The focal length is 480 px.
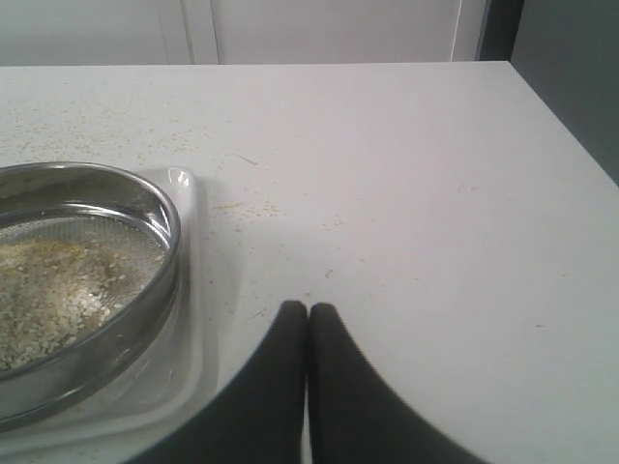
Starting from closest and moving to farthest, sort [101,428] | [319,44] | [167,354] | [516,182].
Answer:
1. [101,428]
2. [167,354]
3. [516,182]
4. [319,44]

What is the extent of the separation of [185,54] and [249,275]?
792 millimetres

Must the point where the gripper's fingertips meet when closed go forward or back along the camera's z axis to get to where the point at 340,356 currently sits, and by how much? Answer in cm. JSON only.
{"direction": "back", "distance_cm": 3.1}

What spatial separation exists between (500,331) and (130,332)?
0.763 feet

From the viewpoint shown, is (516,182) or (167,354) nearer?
(167,354)

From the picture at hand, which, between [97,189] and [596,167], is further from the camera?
[596,167]

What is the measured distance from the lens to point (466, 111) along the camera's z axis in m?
0.57

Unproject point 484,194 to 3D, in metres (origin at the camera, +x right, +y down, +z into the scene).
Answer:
(0.161, -0.015, 0.437)

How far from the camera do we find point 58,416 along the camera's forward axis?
0.27 m

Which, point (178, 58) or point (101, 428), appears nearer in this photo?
point (101, 428)

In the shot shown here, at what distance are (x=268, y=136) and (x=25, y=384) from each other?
1.159ft

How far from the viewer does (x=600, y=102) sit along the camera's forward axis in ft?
1.84

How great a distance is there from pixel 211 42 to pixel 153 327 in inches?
32.56

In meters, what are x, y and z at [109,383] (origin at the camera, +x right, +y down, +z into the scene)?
(-0.117, 0.101, 0.283)

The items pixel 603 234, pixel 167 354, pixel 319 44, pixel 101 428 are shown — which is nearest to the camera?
pixel 101 428

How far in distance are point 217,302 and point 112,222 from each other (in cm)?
12.7

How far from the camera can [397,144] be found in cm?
51.4

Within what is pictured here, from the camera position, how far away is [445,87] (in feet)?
2.07

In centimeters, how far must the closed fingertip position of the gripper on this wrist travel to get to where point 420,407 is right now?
18.5

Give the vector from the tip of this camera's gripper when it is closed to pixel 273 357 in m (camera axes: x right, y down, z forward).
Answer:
(-0.006, -0.005, -0.032)

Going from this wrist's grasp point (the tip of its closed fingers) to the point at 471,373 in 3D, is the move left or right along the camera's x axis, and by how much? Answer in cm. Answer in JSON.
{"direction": "right", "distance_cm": 9.9}

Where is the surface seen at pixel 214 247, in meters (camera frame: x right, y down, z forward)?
(-0.076, 0.030, 0.388)

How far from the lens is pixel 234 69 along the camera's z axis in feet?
2.31

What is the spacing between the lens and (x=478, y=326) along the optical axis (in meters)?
0.32

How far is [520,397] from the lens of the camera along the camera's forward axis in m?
0.28

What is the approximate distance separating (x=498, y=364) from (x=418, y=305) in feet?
0.20

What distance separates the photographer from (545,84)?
73.6 centimetres
